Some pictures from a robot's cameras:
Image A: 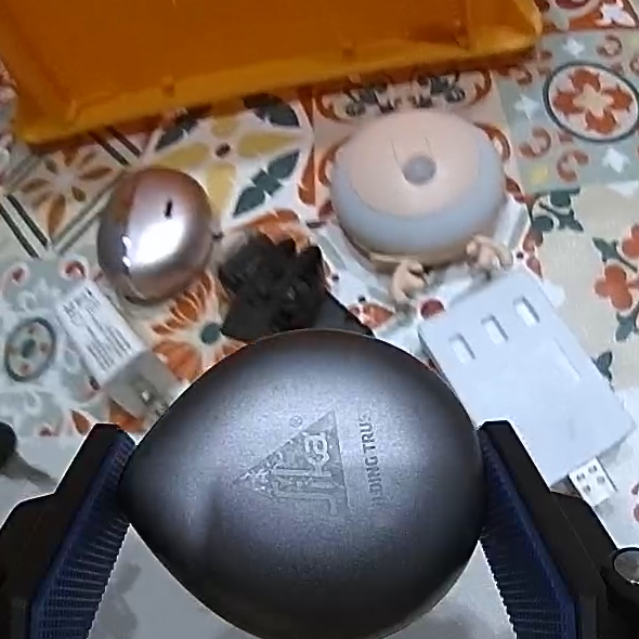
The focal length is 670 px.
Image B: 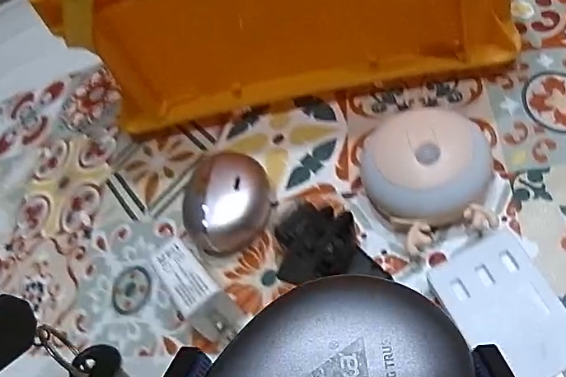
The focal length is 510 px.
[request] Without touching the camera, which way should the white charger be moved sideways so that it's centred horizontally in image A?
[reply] Right
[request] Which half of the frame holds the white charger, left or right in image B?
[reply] Left
